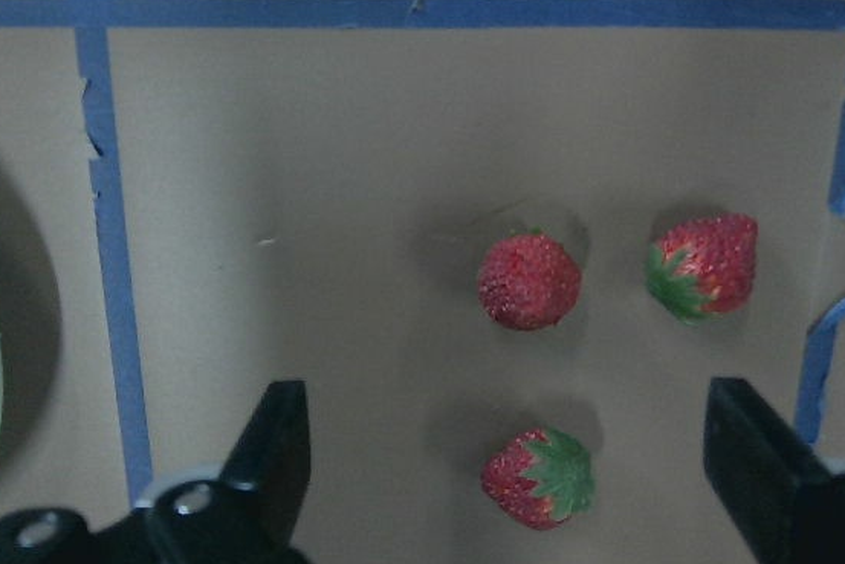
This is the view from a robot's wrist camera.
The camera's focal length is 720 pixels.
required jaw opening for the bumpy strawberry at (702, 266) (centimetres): 3
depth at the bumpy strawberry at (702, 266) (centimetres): 21
